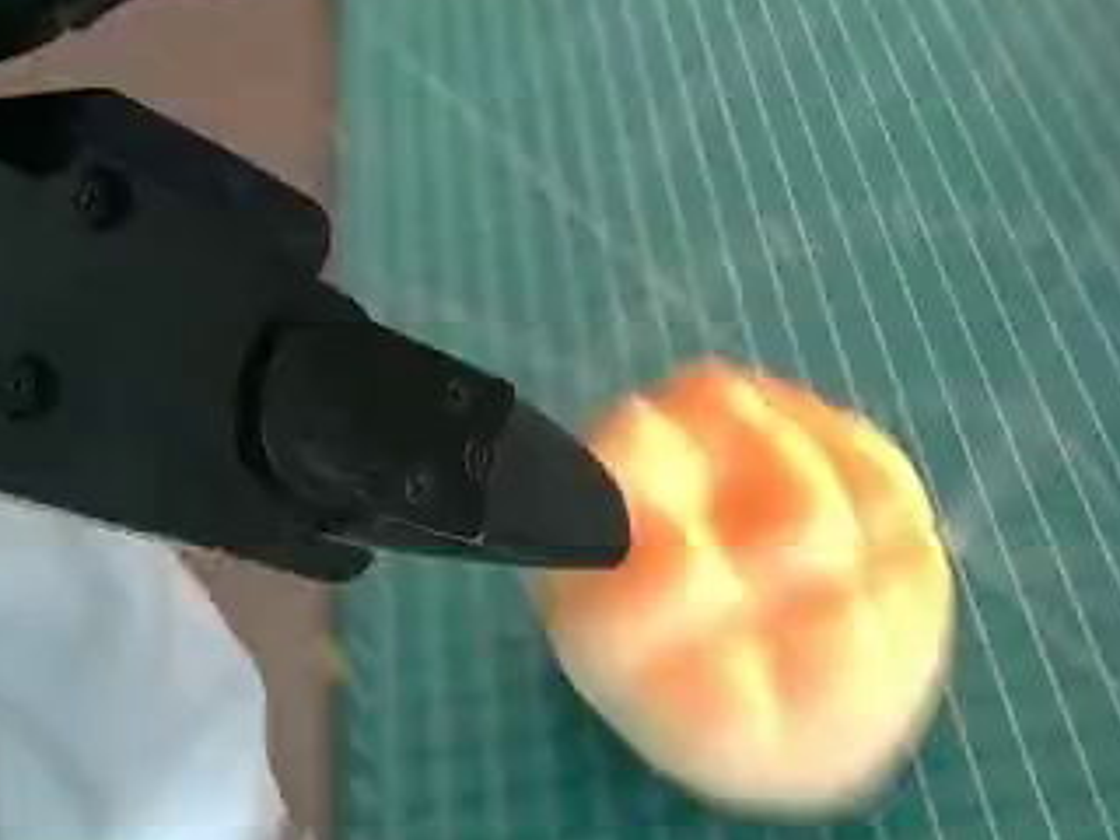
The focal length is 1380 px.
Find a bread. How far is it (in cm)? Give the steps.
Pixel: (764, 638)
Endpoints: (684, 784), (825, 403)
Size in the image = √((825 - 684)² + (784 - 403)²) = 406 px
Physical size ≈ 6.6 cm
Distance = focal length · physical size / size in the image = 1380 · 6.6 / 406 = 22.4 cm
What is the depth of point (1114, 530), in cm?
27.3
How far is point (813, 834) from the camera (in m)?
0.238
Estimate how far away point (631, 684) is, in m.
0.213
